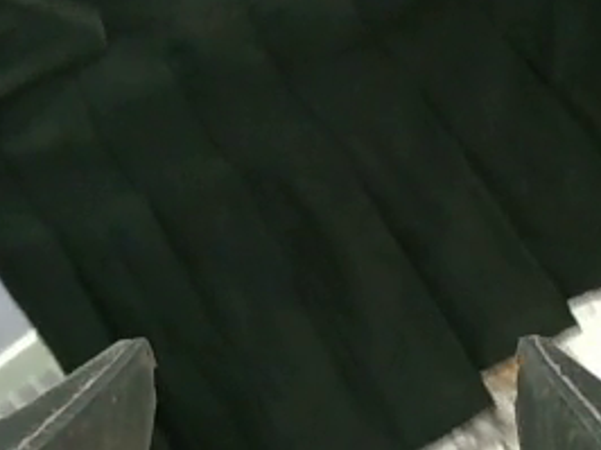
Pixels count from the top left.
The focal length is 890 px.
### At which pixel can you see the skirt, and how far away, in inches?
[362, 80], 16.2 inches

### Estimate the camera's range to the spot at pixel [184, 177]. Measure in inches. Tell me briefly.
Somewhere near 16.2 inches.

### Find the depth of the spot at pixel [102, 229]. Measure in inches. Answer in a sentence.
The spot at pixel [102, 229] sits about 16.2 inches away.

